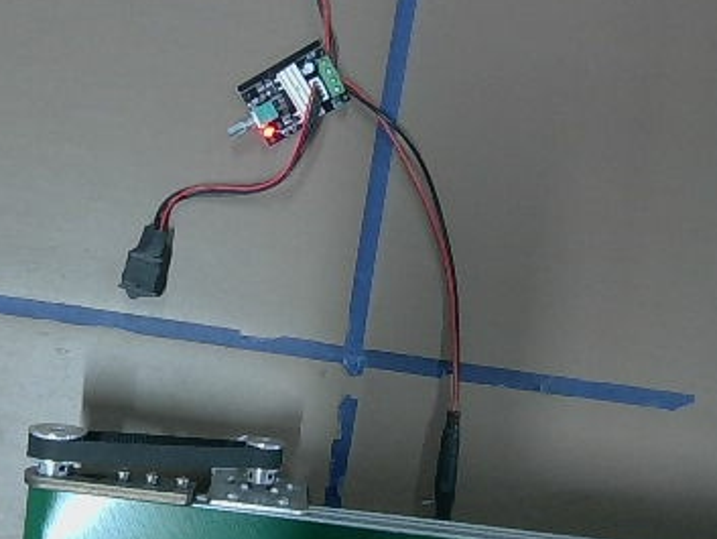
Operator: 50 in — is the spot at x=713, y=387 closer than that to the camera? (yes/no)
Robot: yes
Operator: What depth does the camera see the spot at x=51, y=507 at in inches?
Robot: 16.7 in
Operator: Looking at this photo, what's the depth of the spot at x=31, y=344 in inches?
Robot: 19.5 in
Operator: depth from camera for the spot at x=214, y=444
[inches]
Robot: 18.1 in
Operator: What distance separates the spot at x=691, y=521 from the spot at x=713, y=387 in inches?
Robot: 2.9 in
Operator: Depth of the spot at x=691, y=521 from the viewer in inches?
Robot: 20.7 in
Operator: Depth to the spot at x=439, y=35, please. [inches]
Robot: 20.1 in
